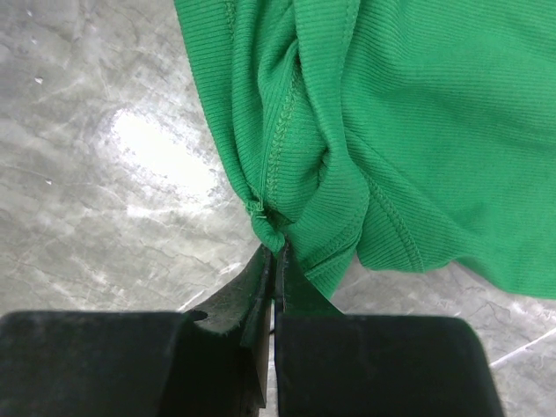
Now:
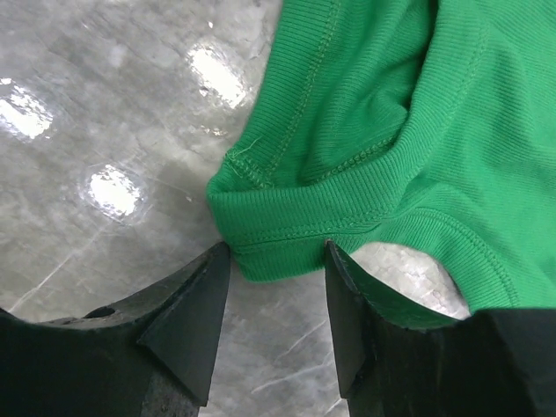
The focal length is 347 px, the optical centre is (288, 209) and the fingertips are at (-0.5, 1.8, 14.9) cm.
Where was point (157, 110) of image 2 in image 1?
[2, 104]
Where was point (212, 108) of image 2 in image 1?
[50, 95]
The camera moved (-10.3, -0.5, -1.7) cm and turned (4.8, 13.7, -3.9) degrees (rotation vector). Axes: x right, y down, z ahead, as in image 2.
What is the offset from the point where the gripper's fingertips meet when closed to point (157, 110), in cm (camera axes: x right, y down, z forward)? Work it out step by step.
Same point in image 1: (2, 104)
Lens distortion: small
Without the rotation = (2, 104) rotated by (-4.8, -13.7, 3.9) degrees = (-153, 84)
Parallax in x = -153 − 157 = -310 px
Pixels from centre = -153 − 288 = -441 px
Depth = (focal length × move right − pixels from centre × move ahead) / parallax = (347 × (-10.3) − (-441) × (-1.7)) / (-310) = (-3574.1 − 749.7) / (-310) = -4323.8 / (-310) = 13.9 cm
Right of the camera = (x − centre x) × depth / focal length = (157 − 288) × 13.9 / 347 = -5.2 cm
Down from the camera = (y − centre y) × depth / focal length = (110 − 209) × 13.9 / 347 = -4.0 cm
From the fingertips = (right, down, depth) − fingertips = (-5.2, -4.0, 13.9) − (-0.5, 1.8, 14.9) = (-4.7, -5.8, -1.0) cm
Would the fingertips close on that exact spot? no
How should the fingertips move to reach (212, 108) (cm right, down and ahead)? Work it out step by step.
Same point in image 1: (50, 95)
Lens distortion: small
Without the rotation = (50, 95) rotated by (-4.8, -13.7, 3.9) degrees = (-79, 83)
Parallax in x = -79 − 212 = -291 px
Pixels from centre = -79 − 288 = -367 px
Depth = (focal length × move right − pixels from centre × move ahead) / parallax = (347 × (-10.3) − (-367) × (-1.7)) / (-291) = (-3574.1 − 623.9) / (-291) = -4198 / (-291) = 14.4 cm
Right of the camera = (x − centre x) × depth / focal length = (212 − 288) × 14.4 / 347 = -3.2 cm
Down from the camera = (y − centre y) × depth / focal length = (108 − 209) × 14.4 / 347 = -4.2 cm
From the fingertips = (right, down, depth) − fingertips = (-3.2, -4.2, 14.4) − (-0.5, 1.8, 14.9) = (-2.7, -6.0, -0.5) cm
Would the fingertips close on that exact spot? no
